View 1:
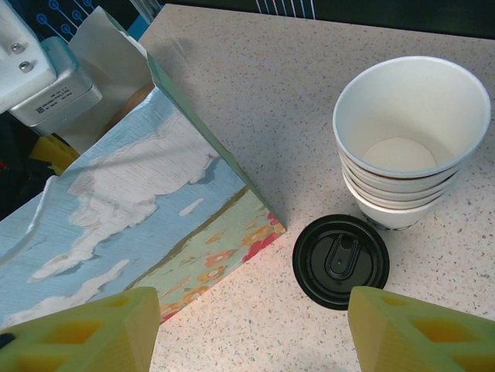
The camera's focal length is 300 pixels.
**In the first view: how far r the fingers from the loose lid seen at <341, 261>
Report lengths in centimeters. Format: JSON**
{"answer_cm": 23.1}

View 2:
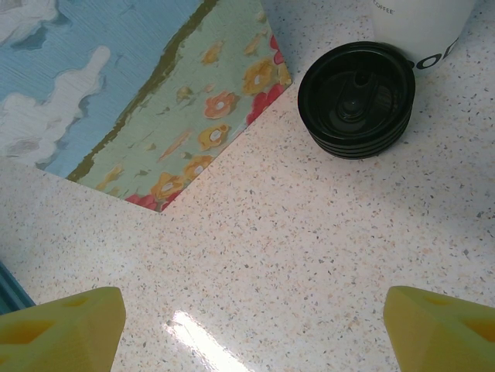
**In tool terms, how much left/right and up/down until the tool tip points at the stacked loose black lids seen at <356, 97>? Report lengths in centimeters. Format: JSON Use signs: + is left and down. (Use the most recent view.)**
{"left_cm": -8.9, "down_cm": -2.9}

